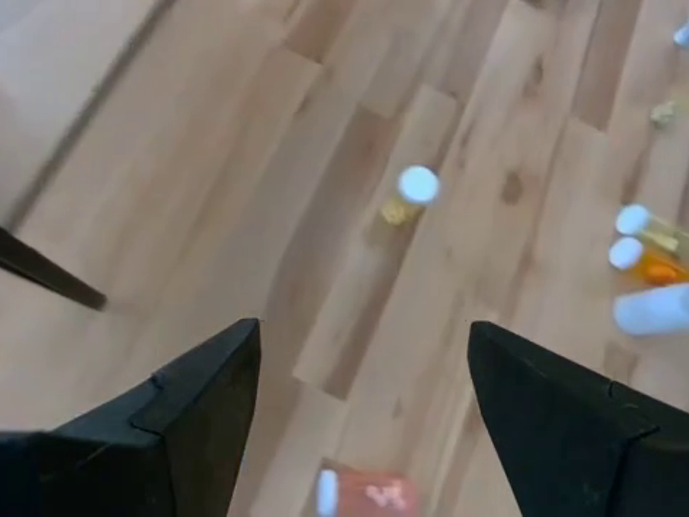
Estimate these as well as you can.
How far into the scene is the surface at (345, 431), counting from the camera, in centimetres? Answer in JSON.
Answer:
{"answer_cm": 33.7}
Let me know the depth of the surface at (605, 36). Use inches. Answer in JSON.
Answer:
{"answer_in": 19.0}
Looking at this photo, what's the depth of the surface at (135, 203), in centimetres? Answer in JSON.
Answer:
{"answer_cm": 34.8}
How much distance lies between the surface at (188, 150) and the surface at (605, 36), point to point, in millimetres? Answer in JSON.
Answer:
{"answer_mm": 432}
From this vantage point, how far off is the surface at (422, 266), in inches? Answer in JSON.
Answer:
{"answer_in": 15.0}
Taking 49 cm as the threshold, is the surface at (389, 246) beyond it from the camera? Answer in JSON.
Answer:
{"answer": false}
